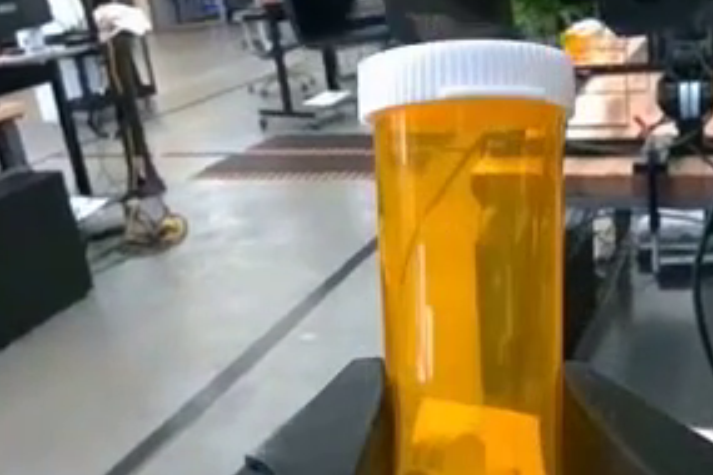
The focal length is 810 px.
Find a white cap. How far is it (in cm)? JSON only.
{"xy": [466, 76], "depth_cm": 9.2}
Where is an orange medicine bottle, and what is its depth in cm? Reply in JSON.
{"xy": [469, 331], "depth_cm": 9.3}
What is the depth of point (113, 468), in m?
2.30
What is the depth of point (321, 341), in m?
2.86
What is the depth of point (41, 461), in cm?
236.9
